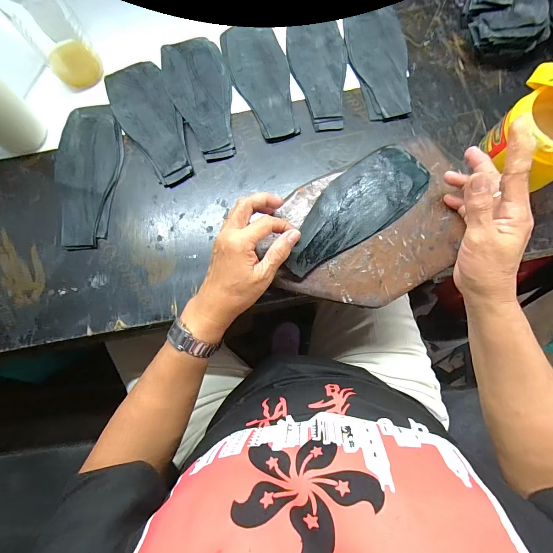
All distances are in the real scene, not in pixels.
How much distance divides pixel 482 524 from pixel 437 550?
29 mm

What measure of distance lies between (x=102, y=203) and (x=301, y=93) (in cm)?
31.2

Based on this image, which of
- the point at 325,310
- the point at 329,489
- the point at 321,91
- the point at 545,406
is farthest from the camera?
the point at 325,310

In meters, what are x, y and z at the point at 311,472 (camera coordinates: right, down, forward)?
(0.023, 0.131, 0.195)

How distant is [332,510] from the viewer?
17.2 centimetres

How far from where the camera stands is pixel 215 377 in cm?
45.7

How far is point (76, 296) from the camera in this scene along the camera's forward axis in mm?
359

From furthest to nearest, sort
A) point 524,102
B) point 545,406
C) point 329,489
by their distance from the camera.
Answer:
point 524,102 > point 545,406 > point 329,489

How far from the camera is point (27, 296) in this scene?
359 mm

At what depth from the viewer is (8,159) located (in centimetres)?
38.5

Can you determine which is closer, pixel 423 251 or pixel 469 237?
pixel 469 237

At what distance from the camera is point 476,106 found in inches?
15.96

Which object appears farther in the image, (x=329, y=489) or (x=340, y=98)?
(x=340, y=98)

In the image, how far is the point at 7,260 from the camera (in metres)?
0.367

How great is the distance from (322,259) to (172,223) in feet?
0.646

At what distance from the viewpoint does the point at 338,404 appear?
277 mm

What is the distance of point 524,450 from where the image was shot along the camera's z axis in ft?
0.887

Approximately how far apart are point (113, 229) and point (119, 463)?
0.265m

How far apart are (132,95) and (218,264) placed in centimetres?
29.3

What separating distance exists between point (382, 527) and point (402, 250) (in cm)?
26.8

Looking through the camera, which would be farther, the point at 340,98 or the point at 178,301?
the point at 340,98

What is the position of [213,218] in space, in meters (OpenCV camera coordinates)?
(-0.081, -0.075, 0.379)

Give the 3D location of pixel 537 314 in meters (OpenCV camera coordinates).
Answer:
(0.925, 0.136, 1.036)
